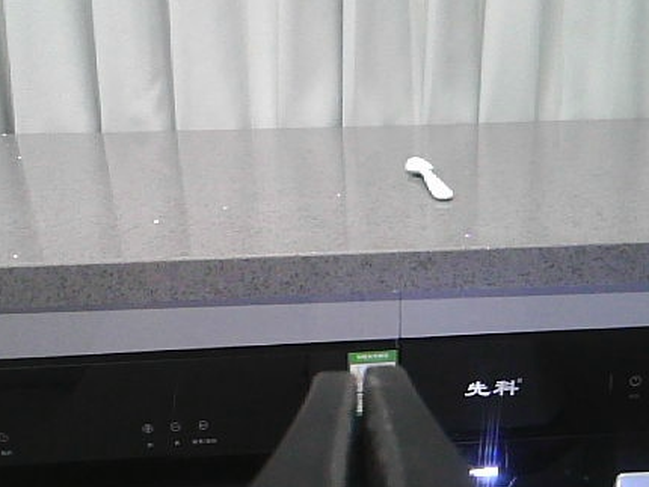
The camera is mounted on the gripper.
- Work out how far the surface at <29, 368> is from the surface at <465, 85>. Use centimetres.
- Roughly 82.9 centimetres.
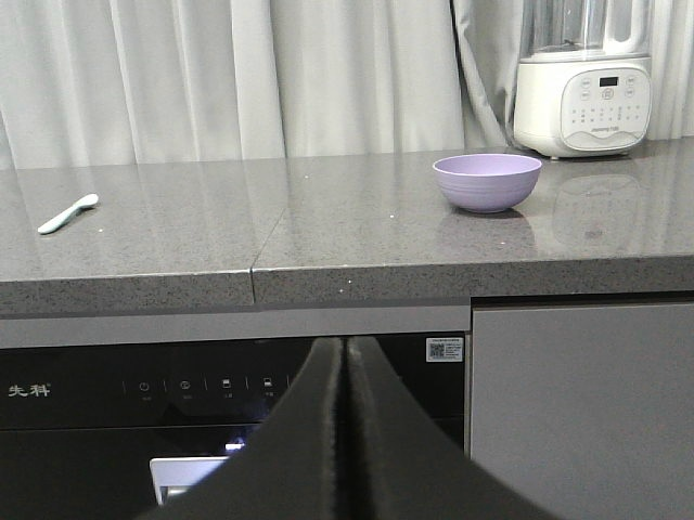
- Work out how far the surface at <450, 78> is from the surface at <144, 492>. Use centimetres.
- Roughly 89.8 centimetres.
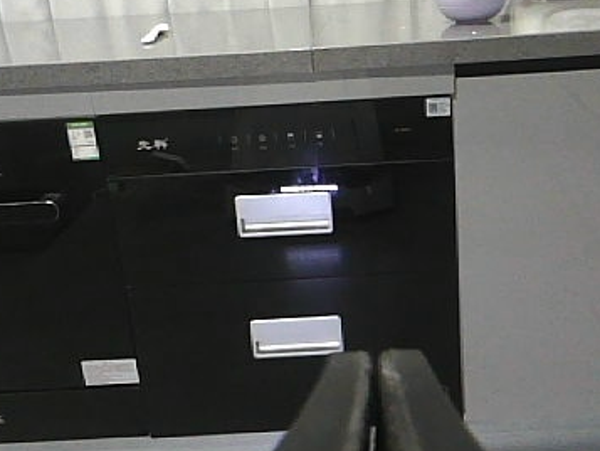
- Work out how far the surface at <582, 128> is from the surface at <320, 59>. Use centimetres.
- Roughly 44.2 centimetres.
